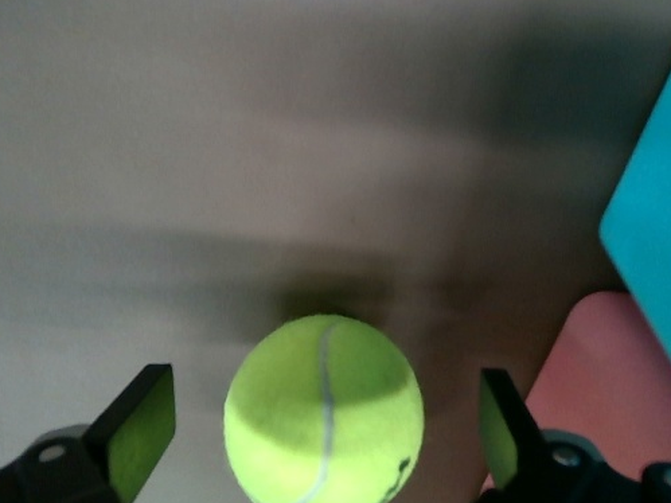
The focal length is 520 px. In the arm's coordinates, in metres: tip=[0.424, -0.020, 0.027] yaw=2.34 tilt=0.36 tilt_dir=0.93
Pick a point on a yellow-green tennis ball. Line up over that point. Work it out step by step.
Yellow-green tennis ball: pixel (324, 414)
Going straight down, the gripper lands at: (330, 378)
Offset right in the image ~ -0.002 m
Offset up in the image ~ 0.009 m (as if seen from straight overhead; perspective puts the point's pixel below the landing spot)
Image right, in the arm's axes = (cos(yaw), sin(yaw)) = (cos(2.34), sin(2.34)) = (-0.696, 0.718)
Image up, in the arm's axes = (-sin(yaw), cos(yaw)) = (-0.718, -0.696)
Move = offset right * image right + offset up * image up = -0.002 * (-0.696, 0.718) + 0.009 * (-0.718, -0.696) = (-0.005, -0.008) m
Goal = tip + move = (0.424, -0.020) + (-0.005, -0.008) = (0.419, -0.028) m
Length of the move = sqrt((-0.005)**2 + (-0.008)**2) = 0.009 m
Lined up before moving (within 0.02 m)? 0.009 < 0.02, so yes
